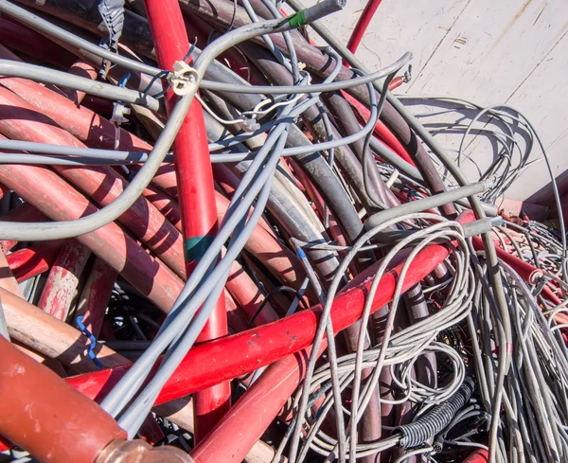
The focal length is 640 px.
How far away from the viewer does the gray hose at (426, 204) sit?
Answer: 1.68 metres
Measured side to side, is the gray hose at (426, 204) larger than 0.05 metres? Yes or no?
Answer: no
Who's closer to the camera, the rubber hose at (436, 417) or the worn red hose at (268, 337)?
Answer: the worn red hose
